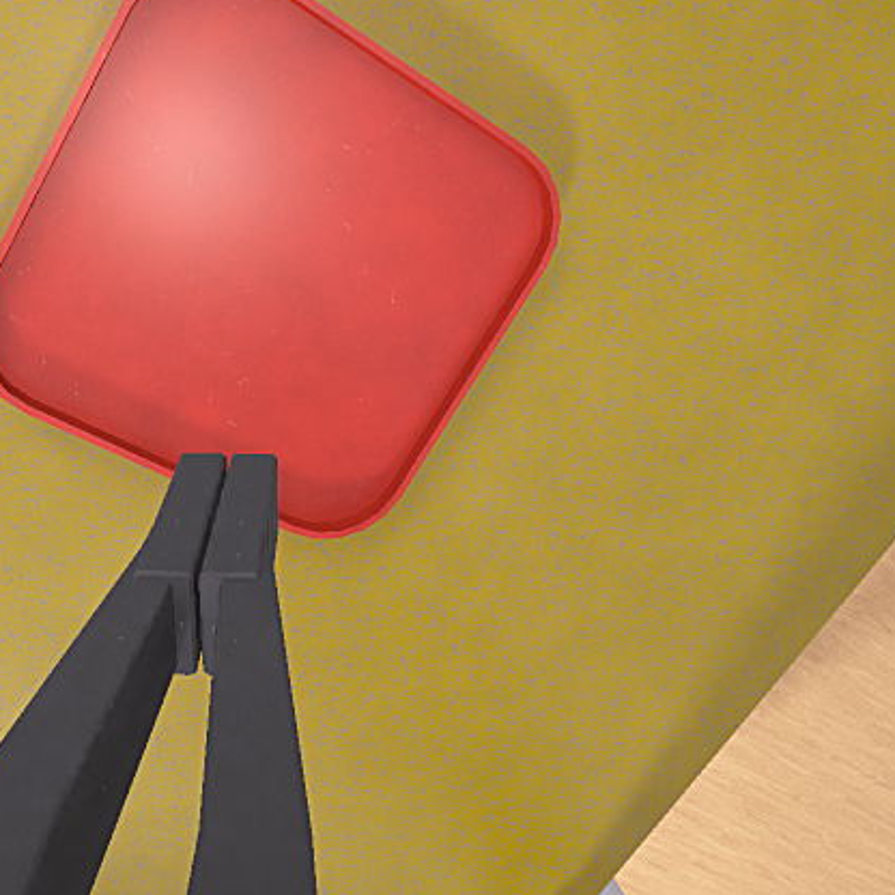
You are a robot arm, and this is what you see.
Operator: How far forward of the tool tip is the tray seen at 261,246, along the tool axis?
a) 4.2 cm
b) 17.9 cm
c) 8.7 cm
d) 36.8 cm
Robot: b) 17.9 cm
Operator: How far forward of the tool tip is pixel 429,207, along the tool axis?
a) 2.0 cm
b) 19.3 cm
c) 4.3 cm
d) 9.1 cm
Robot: b) 19.3 cm
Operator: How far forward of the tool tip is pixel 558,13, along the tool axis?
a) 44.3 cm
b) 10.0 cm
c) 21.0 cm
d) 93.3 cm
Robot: c) 21.0 cm
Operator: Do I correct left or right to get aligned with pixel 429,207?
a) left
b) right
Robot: b) right
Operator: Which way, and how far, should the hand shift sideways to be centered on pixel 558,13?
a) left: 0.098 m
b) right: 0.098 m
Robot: b) right: 0.098 m
